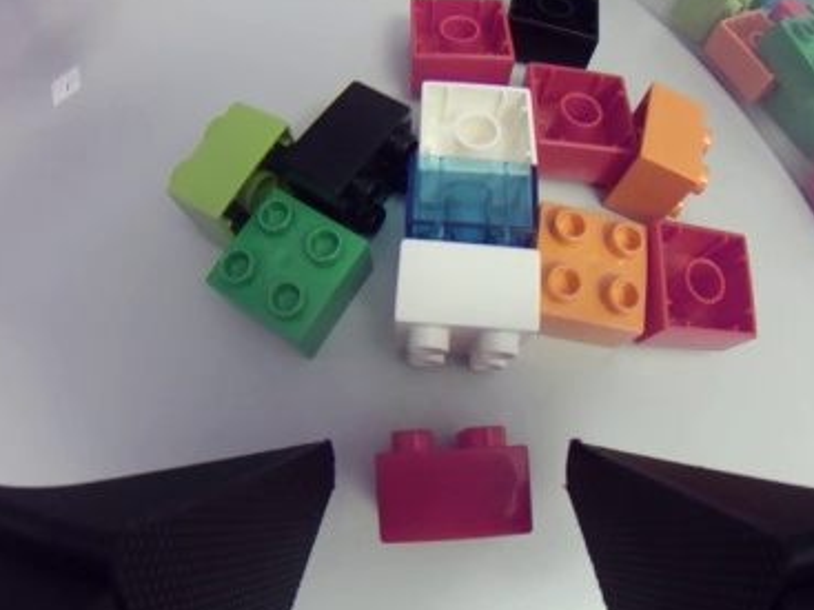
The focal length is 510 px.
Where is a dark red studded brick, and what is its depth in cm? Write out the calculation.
Pixel: (458, 493)
Edges: (375, 488), (528, 479)
Apparent size = √((528 − 375)² + (488 − 479)²) = 153 px
Physical size ≈ 3.1 cm
Distance = focal length × physical size ÷ apparent size = 510 × 3.1 ÷ 153 = 10.3 cm
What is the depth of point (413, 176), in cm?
11.7
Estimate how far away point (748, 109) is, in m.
0.17
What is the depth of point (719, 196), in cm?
16.1
